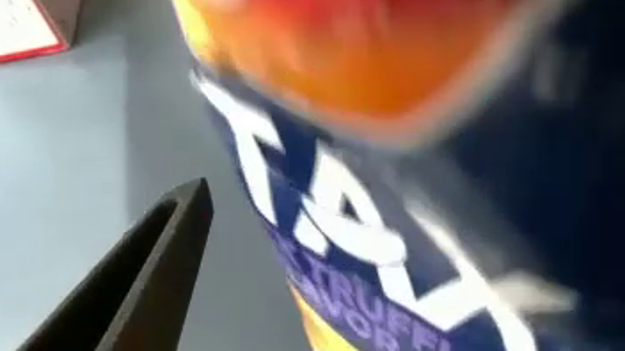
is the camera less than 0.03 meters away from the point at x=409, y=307 no
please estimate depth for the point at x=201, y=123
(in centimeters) ~26.7 centimeters
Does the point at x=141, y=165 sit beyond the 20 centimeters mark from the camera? yes
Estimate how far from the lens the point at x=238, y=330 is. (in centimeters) ~19.6 centimeters
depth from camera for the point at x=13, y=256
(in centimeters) ~23.9 centimeters
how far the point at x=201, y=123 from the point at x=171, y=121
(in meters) ~0.015 meters
